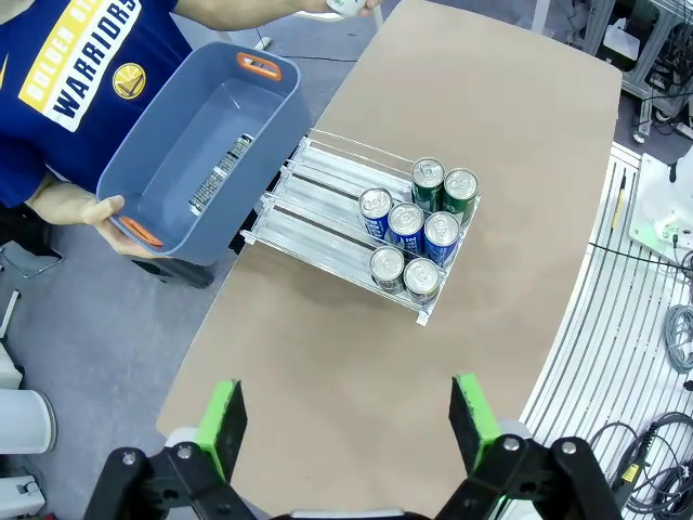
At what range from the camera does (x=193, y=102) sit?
568 mm

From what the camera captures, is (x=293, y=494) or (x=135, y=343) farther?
(x=135, y=343)

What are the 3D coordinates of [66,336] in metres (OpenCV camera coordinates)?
(-1.608, 0.418, 1.805)

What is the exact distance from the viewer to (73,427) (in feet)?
5.42

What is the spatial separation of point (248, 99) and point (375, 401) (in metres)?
0.54

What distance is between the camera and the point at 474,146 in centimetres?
71.0

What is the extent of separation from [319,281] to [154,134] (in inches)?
15.04

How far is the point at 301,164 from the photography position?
0.77m

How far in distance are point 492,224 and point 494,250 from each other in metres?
0.05

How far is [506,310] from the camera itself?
62.6 cm

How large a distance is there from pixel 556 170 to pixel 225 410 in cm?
74.3

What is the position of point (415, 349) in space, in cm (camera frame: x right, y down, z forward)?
(11.5, 14.4, 64.0)

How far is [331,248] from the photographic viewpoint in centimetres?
70.8

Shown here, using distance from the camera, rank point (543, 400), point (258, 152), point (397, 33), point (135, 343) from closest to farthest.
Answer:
point (258, 152) → point (543, 400) → point (397, 33) → point (135, 343)

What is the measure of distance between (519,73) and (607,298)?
0.53 meters

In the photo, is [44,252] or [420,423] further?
[44,252]

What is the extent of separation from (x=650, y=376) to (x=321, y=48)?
2.17 meters

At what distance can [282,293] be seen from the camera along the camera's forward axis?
710 millimetres

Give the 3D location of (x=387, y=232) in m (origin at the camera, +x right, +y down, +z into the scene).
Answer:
(0.063, -0.049, 0.614)

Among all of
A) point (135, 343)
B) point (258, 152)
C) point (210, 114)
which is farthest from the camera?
point (135, 343)

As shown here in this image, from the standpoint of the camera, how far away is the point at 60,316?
1851mm

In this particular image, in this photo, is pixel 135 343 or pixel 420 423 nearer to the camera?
pixel 420 423

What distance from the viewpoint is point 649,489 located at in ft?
1.85
